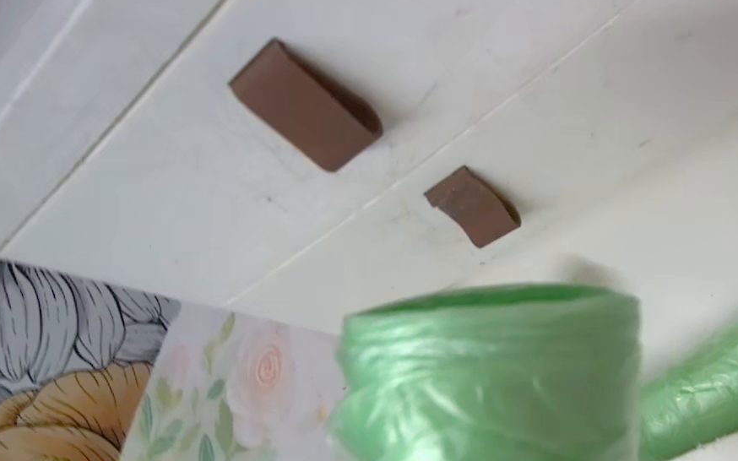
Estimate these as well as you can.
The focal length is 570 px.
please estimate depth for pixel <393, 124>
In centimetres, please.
The depth is 18.9cm.

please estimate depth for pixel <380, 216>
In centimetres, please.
The depth is 22.9cm.

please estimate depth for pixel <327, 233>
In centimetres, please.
The depth is 23.5cm.

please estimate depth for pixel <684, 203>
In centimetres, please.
The depth is 26.8cm.

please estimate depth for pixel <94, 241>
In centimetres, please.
The depth is 22.4cm.

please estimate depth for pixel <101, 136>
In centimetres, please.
The depth is 18.6cm.

